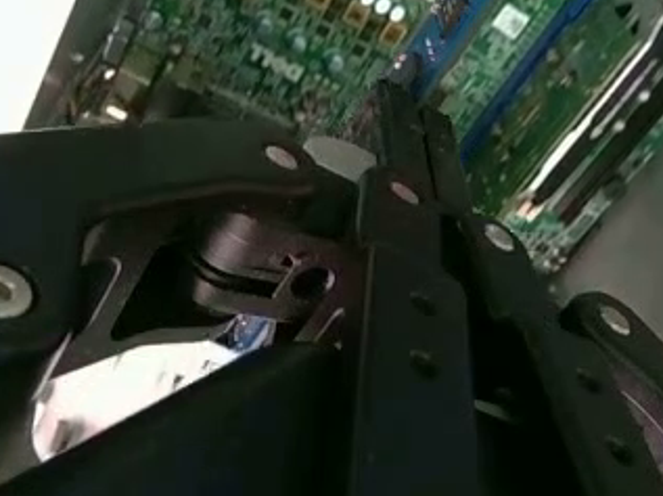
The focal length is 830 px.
Q1. Give the depth of the surface at <120, 492> relative to the camera.
[A] 36mm [B] 127mm [C] 67mm [D] 239mm
A1. [C]

Q2. Give an estimate of the distance between the surface at <467, 243> and the surface at <229, 231>.
[A] 8mm [B] 17mm [C] 37mm [D] 78mm
A2. [C]

Q3. How far does the camera sit from the surface at <281, 63>?
[A] 376mm [B] 98mm [C] 192mm [D] 50mm
A3. [A]

Q4. Between the surface at <281, 63> and the surface at <561, 172>, how far is it?
[A] 136mm [B] 72mm
A4. [A]

Q5. Give me the range from the camera to the surface at <229, 231>.
[A] 66mm [B] 110mm [C] 39mm
A5. [B]

Q6. what depth is the surface at <561, 172> at
[A] 499mm [B] 213mm [C] 139mm [D] 326mm
A6. [D]

